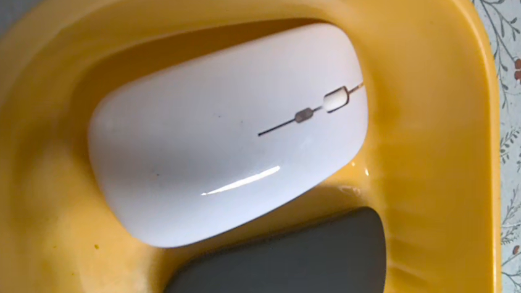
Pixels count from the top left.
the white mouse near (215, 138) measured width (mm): 55
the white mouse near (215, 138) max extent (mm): 105
